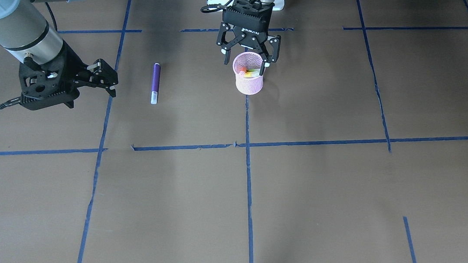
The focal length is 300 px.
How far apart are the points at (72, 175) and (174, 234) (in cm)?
31.4
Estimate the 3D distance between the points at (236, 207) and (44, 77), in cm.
50.0
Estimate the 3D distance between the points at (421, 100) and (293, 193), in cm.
49.3
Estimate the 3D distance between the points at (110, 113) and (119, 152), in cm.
12.2
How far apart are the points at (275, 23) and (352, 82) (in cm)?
32.6
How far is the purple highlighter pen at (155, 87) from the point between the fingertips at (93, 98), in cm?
22.6
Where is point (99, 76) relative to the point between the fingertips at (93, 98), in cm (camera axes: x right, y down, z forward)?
3.7, -4.4, -4.1
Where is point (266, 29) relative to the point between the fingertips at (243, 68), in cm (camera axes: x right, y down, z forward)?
5.7, -7.7, -7.3
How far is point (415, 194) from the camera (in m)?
0.803
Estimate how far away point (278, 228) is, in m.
0.750
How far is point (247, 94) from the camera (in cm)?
89.5
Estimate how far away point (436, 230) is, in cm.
75.9
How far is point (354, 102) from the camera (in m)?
0.911
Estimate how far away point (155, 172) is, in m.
0.795
